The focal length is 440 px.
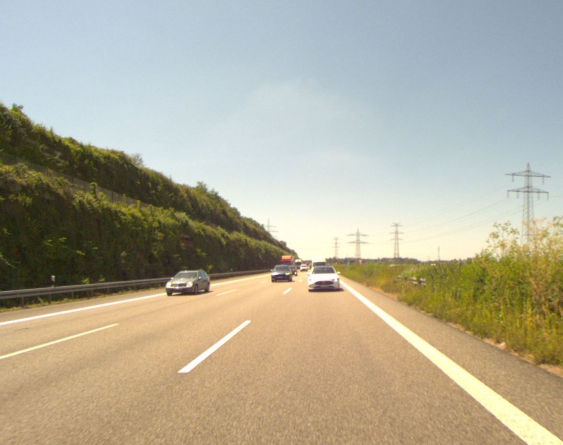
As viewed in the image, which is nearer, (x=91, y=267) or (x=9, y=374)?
(x=9, y=374)

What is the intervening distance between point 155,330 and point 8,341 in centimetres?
332

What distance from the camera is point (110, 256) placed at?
34032 millimetres

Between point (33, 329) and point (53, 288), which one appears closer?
point (33, 329)

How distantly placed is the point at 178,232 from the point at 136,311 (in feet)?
119

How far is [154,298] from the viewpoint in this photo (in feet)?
79.8

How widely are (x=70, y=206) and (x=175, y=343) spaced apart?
24656mm

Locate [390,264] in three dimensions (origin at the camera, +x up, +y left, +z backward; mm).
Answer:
(-2743, -7039, -27158)

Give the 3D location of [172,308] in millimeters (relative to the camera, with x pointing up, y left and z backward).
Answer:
(-3587, 4396, -17978)

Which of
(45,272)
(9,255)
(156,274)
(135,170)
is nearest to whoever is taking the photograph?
(9,255)

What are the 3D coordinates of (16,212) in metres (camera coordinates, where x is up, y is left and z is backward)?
(0.35, 14.41, -25.41)

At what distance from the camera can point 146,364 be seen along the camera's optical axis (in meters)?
7.66

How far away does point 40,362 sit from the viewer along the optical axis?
8194 millimetres

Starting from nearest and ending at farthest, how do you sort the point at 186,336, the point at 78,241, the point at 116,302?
the point at 186,336, the point at 116,302, the point at 78,241

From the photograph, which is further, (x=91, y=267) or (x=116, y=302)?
(x=91, y=267)

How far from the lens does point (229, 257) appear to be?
79.3 meters

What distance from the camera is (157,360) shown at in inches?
315

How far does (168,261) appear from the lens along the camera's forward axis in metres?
46.5

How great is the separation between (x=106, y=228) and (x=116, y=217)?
7.44 ft

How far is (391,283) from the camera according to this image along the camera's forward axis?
924 inches

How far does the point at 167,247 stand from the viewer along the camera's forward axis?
158 feet

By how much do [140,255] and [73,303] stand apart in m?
18.3

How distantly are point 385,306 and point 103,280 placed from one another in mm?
21235
